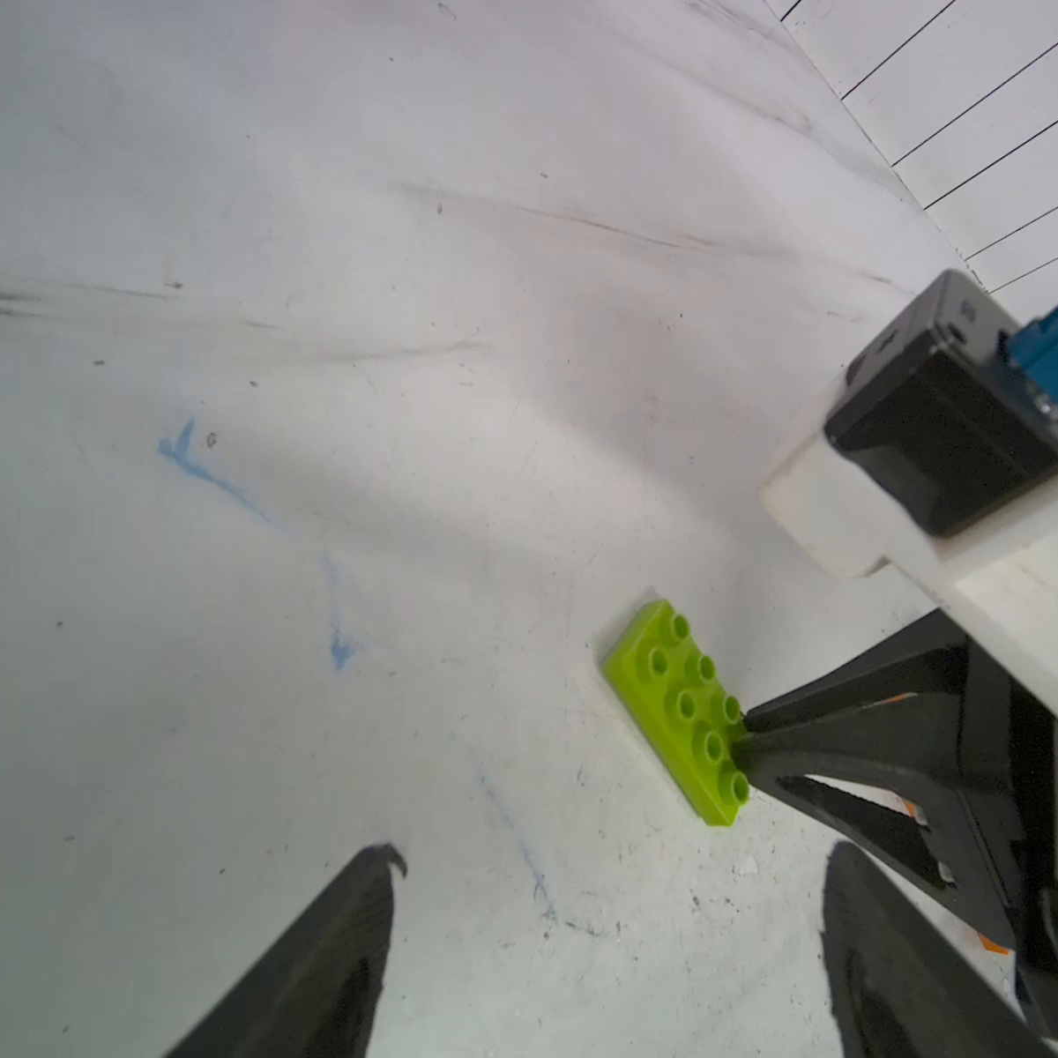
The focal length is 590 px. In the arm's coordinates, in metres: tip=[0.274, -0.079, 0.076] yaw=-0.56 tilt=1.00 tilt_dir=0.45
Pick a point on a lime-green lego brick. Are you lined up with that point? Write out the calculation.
Lime-green lego brick: pixel (659, 670)
Spot straight below the gripper: (414, 827)
Error right in the picture ~ 0.072 m
Error up in the picture ~ 0.038 m
Picture right, in the arm's axes = (cos(yaw), sin(yaw)) = (cos(-0.56), sin(-0.56)) = (0.847, -0.531)
Picture up, in the arm's axes = (-sin(yaw), cos(yaw)) = (0.531, 0.847)
Move = error right * picture right + error up * picture up = 0.072 * (0.847, -0.531) + 0.038 * (0.531, 0.847) = (0.081, -0.006) m
New position = tip + move = (0.274, -0.079) + (0.081, -0.006) = (0.355, -0.085) m
Length of the move = sqrt(0.081**2 + (-0.006)**2) = 0.081 m
Lined up (within 0.02 m)? 0.081 >= 0.02, so no
